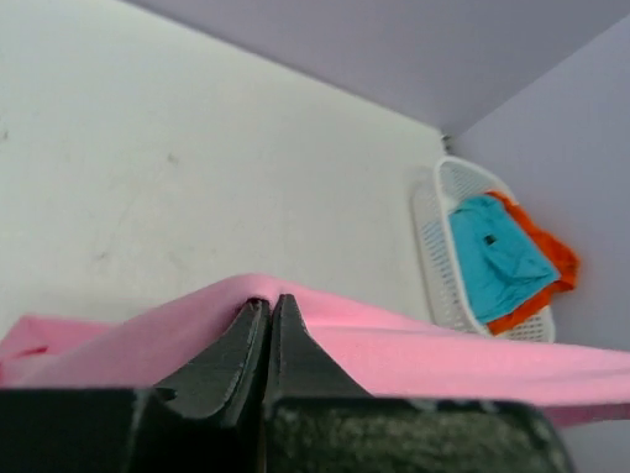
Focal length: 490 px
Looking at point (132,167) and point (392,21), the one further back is point (392,21).
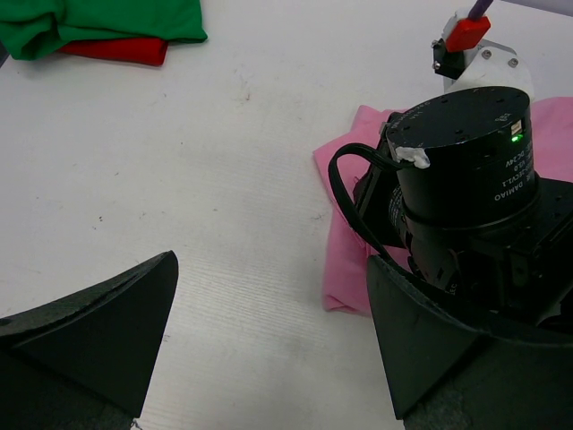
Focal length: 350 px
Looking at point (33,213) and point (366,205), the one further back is point (33,213).
